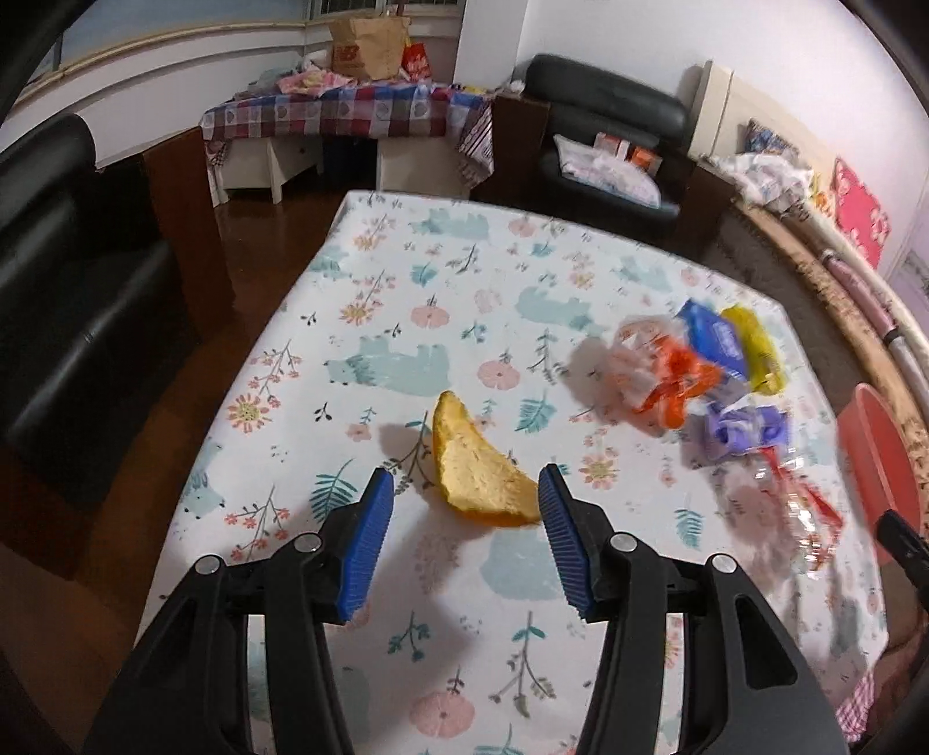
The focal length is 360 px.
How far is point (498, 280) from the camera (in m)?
0.250
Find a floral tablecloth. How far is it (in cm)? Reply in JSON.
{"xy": [406, 324], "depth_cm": 20.8}
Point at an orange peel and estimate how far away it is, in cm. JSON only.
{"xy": [478, 475], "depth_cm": 14.1}
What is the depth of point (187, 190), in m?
0.502
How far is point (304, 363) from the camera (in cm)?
17.6
